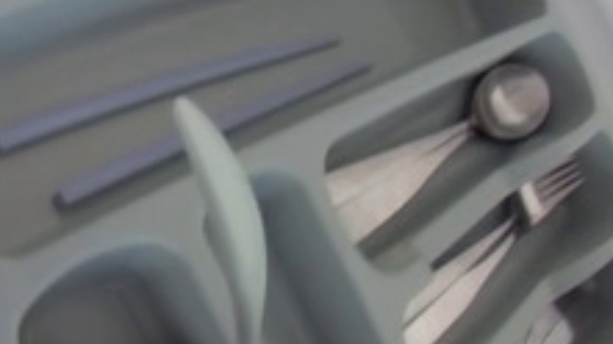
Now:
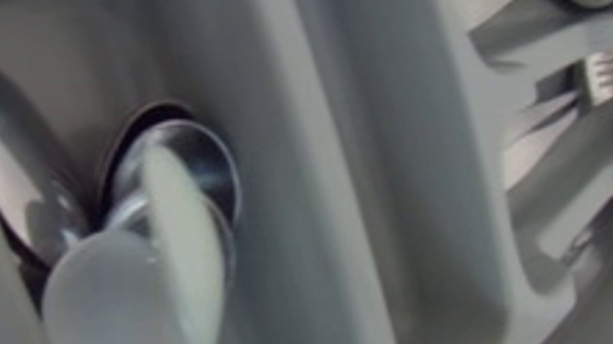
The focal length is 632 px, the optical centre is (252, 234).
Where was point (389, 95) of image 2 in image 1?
[317, 305]
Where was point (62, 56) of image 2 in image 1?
[97, 327]
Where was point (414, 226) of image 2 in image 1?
out of view
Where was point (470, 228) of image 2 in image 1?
out of view
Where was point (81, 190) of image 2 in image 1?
out of view
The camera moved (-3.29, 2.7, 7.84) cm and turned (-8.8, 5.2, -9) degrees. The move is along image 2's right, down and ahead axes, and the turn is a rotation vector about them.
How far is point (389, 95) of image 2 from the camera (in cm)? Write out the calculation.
Same point in image 1: (317, 305)
Lens distortion: small
Corrected for the turn = (317, 305) rotated by (8.8, -5.2, 9) degrees = (255, 213)
Disparity in x = 255 − 389 = -134 px
Pixels from centre = 255 − 252 = 3 px
Depth = (focal length × move right − pixels from centre × move ahead) ÷ disparity = (632 × (-3.29) − 3 × 7.84) ÷ (-134) = (-2079.28 − 23.52) ÷ (-134) = -2102.8 ÷ (-134) = 15.7 cm
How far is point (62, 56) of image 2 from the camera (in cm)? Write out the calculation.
Same point in image 1: (97, 327)
Lens distortion: too large to triangulate
Depth by eye ≈ 12.4 cm
